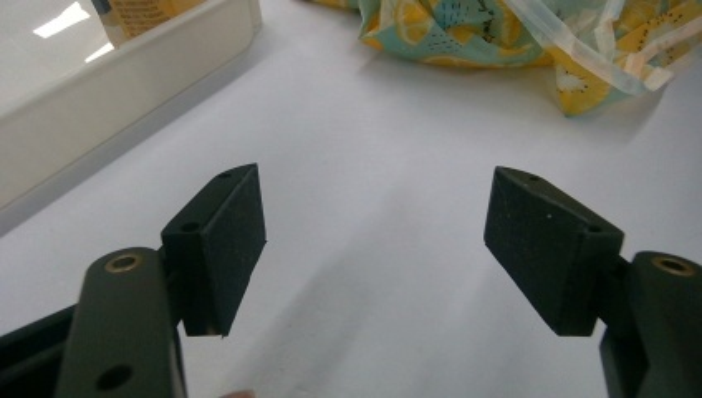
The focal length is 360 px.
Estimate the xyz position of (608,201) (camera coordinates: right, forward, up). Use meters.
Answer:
(0.120, 0.167, -0.001)

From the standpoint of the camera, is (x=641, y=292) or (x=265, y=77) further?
(x=265, y=77)

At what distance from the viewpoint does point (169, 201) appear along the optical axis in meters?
0.16

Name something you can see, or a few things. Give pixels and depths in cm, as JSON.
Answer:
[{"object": "cloth", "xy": [497, 33], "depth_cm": 18.8}]

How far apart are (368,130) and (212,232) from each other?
4.90 inches

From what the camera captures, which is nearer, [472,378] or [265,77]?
[472,378]

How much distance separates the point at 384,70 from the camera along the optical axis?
0.686 ft

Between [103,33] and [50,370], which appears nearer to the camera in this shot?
[50,370]

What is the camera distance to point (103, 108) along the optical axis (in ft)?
0.54

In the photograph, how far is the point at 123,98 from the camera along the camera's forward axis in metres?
0.17

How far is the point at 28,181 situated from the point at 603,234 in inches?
8.26

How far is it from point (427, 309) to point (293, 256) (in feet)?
0.19

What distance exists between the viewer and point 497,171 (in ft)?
0.34

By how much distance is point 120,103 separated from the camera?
16.8 centimetres

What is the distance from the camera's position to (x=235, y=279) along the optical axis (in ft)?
0.29

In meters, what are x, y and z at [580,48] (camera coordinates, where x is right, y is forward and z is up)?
(0.103, 0.161, 0.068)

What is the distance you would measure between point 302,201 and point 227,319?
0.09 meters

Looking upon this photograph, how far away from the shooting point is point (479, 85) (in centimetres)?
20.4
